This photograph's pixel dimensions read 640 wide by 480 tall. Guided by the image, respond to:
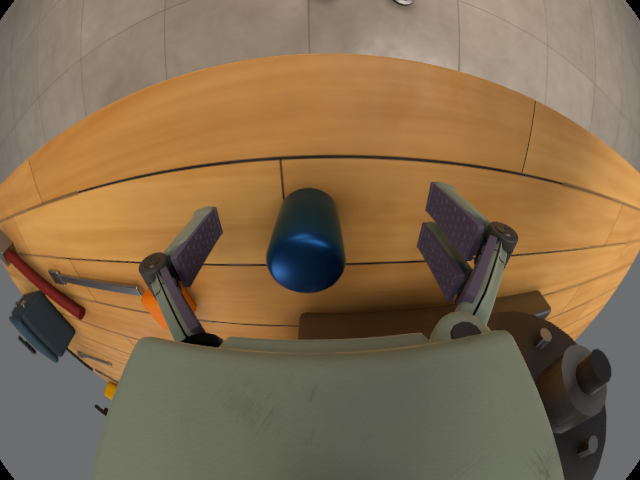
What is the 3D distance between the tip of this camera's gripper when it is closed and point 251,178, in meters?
0.074

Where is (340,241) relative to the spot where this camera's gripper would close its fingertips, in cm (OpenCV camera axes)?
(1.1, 1.4, 0.5)

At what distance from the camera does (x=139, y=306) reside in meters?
0.268

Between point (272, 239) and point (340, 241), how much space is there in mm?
39

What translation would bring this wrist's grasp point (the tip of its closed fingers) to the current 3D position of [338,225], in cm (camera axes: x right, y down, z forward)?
(1.1, 0.4, 2.1)

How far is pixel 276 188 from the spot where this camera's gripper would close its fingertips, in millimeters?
62

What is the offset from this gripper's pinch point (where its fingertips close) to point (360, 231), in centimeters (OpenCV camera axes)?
(3.3, 0.6, 6.7)

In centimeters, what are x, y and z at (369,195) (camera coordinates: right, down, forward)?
(3.9, -3.5, 17.8)

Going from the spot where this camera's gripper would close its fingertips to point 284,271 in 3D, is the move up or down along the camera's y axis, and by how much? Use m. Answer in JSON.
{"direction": "down", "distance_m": 0.032}

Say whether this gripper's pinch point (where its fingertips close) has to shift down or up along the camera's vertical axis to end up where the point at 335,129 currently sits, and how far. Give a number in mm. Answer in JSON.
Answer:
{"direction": "up", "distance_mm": 63}

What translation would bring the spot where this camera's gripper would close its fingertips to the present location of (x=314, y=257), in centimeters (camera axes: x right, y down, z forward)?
(-0.4, 2.3, -0.2)

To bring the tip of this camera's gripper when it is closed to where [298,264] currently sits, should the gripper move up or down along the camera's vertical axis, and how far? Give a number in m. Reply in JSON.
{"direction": "down", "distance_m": 0.027}

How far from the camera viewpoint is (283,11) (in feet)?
1.815

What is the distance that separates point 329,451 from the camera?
0.90 inches

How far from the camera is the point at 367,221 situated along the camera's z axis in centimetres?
19.1

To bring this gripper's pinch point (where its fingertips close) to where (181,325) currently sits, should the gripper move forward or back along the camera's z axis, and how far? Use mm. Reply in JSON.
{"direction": "back", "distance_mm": 71}

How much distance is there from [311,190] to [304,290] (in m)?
0.073

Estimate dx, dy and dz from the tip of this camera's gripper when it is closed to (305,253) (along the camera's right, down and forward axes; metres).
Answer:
(-0.009, 0.021, -0.003)

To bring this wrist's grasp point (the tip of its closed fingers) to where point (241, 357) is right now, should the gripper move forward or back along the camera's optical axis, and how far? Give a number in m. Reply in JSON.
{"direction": "back", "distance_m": 0.094}
